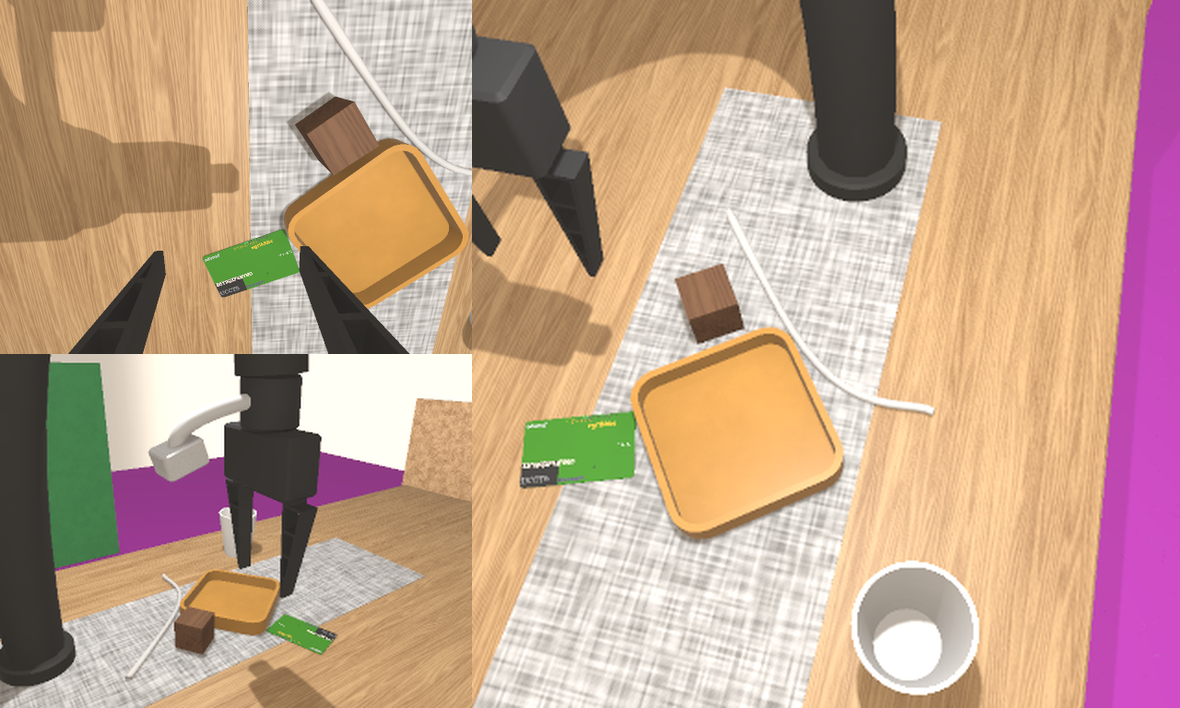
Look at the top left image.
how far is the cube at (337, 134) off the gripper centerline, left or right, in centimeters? Right: 7.9 cm.
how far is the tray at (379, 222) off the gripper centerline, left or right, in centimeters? Right: 14.3 cm.
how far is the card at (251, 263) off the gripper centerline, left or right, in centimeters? Right: 2.1 cm.
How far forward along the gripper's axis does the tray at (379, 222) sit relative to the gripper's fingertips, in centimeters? Approx. 12.2 cm.
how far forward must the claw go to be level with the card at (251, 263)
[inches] Approx. 4.9 in.
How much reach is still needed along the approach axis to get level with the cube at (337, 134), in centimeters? Approx. 8.2 cm.
